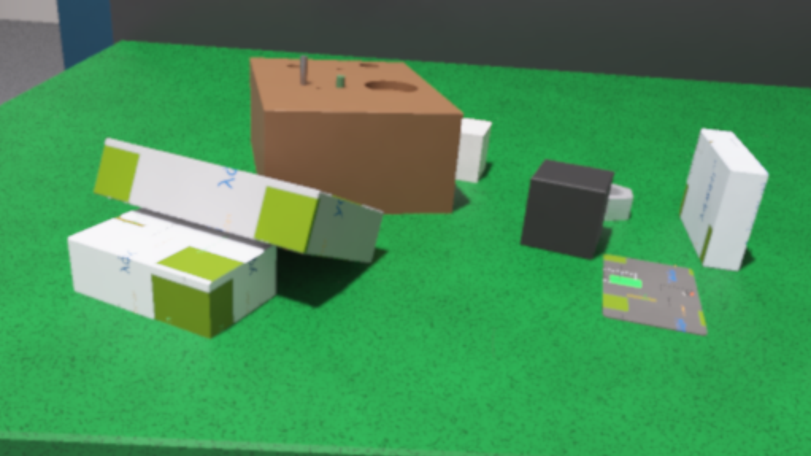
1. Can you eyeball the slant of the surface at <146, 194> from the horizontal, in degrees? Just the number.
65
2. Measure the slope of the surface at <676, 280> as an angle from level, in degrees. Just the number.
0
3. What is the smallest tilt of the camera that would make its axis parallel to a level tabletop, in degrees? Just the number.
23
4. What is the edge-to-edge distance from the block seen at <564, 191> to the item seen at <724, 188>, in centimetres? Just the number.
6
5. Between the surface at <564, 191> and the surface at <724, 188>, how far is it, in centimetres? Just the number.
10
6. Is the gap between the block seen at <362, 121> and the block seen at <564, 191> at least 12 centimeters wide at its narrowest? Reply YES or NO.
NO.
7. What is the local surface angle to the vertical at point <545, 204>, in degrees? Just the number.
0
